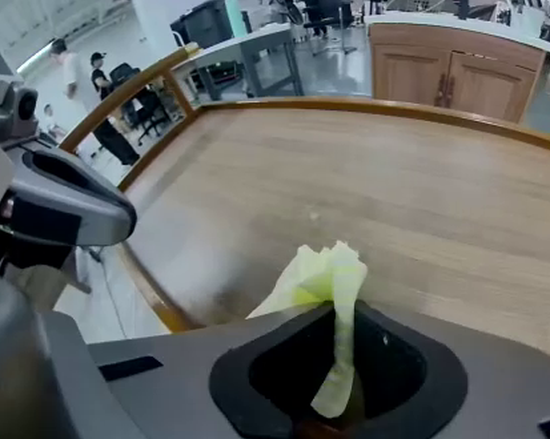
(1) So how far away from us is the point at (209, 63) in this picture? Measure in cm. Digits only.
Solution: 117.9
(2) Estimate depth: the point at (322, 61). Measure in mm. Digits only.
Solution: 1809
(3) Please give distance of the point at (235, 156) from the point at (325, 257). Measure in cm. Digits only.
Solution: 19.4
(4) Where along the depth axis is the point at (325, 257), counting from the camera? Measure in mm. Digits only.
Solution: 115
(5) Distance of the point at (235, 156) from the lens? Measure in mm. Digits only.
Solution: 258
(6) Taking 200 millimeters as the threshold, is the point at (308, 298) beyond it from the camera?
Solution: no
